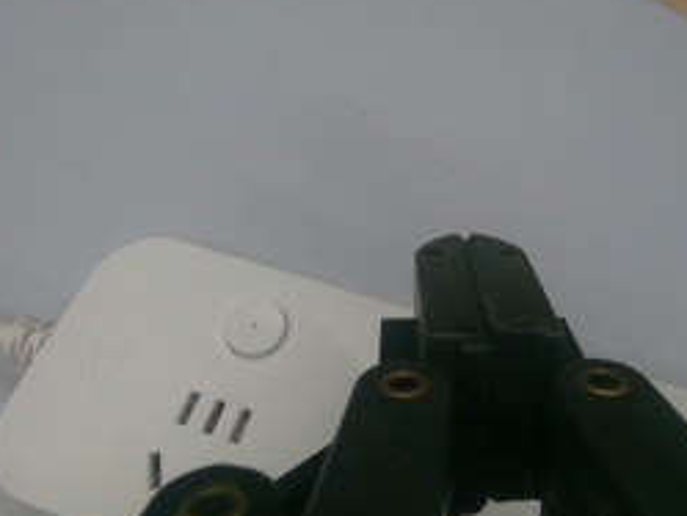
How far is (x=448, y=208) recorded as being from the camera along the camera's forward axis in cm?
19.5

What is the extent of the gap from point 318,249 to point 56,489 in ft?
0.31

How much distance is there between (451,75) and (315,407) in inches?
5.62

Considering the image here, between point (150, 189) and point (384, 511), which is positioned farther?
point (150, 189)

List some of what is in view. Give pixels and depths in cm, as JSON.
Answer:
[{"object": "round button", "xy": [255, 329], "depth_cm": 14.4}]

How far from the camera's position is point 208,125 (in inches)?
8.60

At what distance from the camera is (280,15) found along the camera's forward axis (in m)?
0.24

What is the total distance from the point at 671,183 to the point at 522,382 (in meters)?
0.15

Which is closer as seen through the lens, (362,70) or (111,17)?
(362,70)

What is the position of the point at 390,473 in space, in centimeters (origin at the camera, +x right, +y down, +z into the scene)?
(0.5, 2.1, 5.9)

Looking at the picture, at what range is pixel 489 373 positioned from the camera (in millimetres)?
74

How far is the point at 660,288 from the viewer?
0.581 feet

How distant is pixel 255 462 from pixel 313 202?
93mm

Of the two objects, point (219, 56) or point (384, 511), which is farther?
point (219, 56)

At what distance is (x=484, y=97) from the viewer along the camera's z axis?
0.22m

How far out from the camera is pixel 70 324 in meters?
0.15

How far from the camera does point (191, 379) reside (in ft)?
0.46

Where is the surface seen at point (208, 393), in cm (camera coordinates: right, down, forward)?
(-3.0, 3.0, 13.8)
